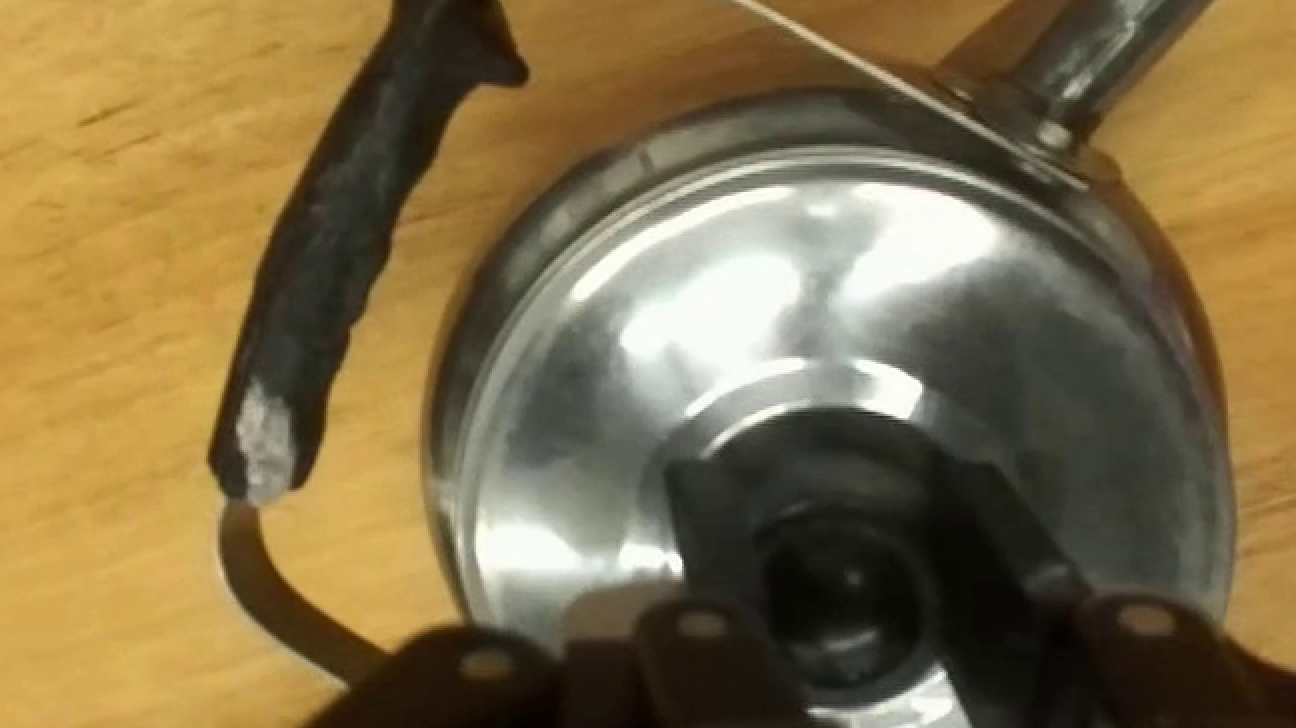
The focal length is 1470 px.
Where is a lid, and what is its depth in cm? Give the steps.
Pixel: (823, 273)
Edges: (468, 401), (1203, 367)
Span in the image = √((1203 - 468)² + (401 - 367)²) = 736 px
Real span ≈ 8.9 cm
Distance from the camera = focal length · real span / span in the image = 1470 · 8.9 / 736 = 17.8 cm
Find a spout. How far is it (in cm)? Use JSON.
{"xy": [1081, 33], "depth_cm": 17.4}
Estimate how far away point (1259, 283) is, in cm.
24.9
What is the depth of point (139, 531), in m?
0.278
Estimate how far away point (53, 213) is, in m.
0.261
